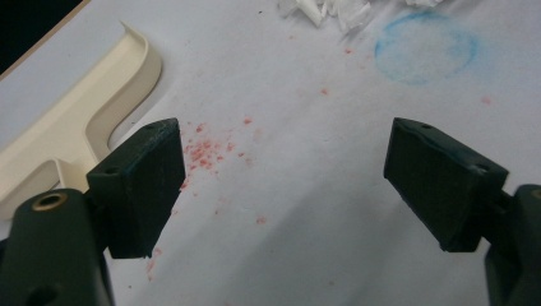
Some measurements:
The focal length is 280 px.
Q1. Tell me how far into the scene the point at (x=368, y=228) sits, measured from the camera. Answer in inches.
A1. 4.3

Q2. Estimate depth: the point at (x=394, y=147). Answer in inches.
A2. 3.7

Q3. How far is the point at (x=394, y=147) from the point at (x=368, y=228)? Answer in inches.
A3. 1.4

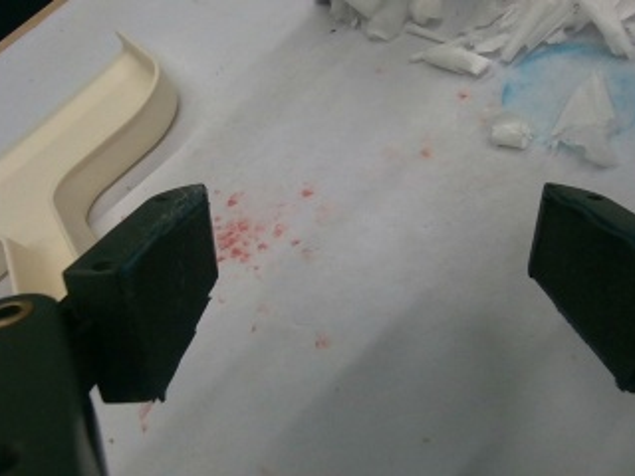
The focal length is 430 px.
Q4. Tell me how far into the scene the blue stain at (x=574, y=94) sits, measured from the camera. Answer in inches.
A4. 5.5

Q5. Estimate depth: the point at (x=52, y=133). Answer in inches.
A5. 10.0

Q6. How far is the blue stain at (x=574, y=94) from the point at (x=268, y=298)? Answer in inches.
A6. 4.9

